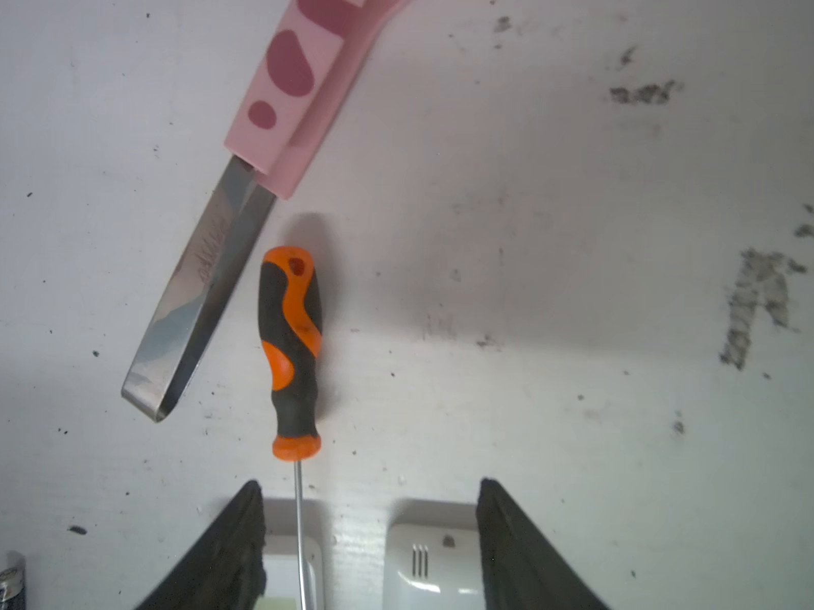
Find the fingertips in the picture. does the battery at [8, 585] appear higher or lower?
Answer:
lower
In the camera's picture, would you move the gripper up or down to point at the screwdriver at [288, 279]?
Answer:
up
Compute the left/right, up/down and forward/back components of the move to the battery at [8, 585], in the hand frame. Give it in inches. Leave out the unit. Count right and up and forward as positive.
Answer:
(-7.0, -4.1, 1.2)
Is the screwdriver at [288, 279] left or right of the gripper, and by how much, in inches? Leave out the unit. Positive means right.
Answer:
-1.2
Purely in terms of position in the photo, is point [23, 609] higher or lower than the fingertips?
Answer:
lower
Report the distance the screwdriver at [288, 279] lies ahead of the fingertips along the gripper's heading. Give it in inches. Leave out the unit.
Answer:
2.4
